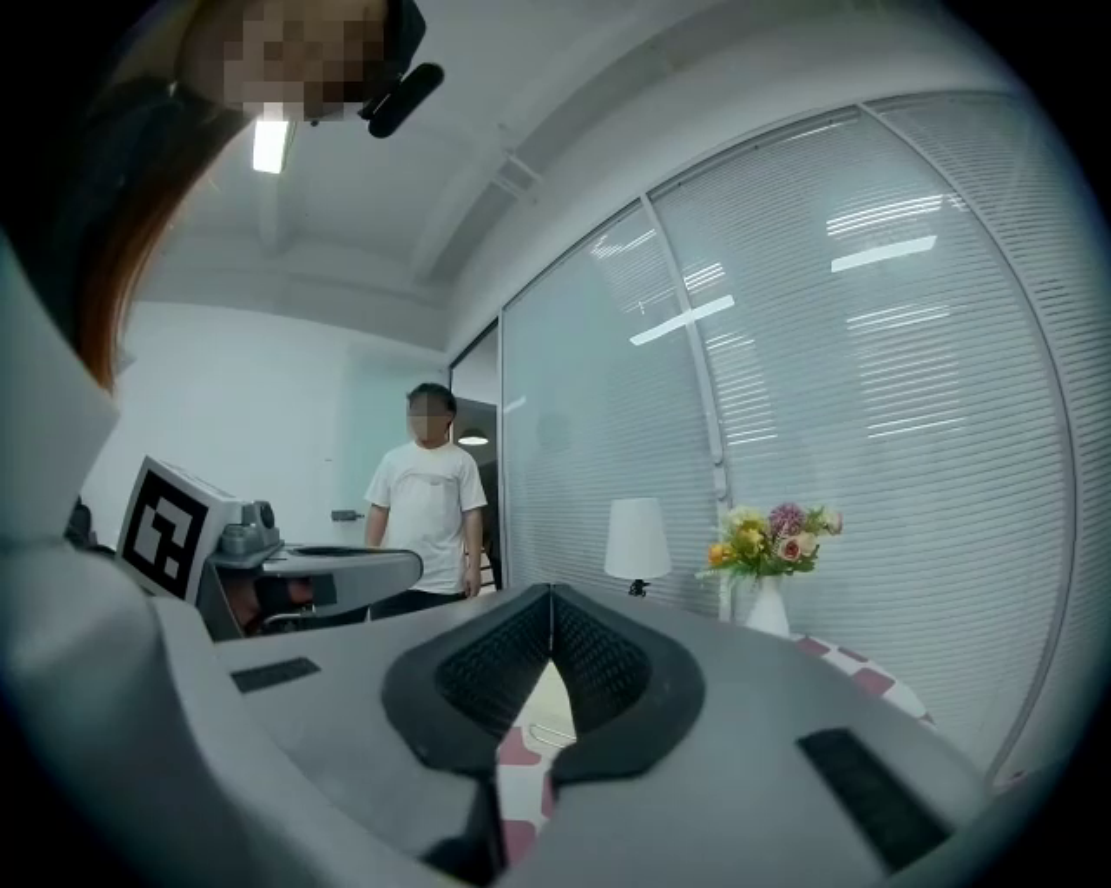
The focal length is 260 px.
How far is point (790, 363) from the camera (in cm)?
54.0
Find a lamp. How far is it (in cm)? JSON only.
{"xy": [637, 555], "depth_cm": 53.1}
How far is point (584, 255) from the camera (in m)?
1.147
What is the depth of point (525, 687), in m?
0.080
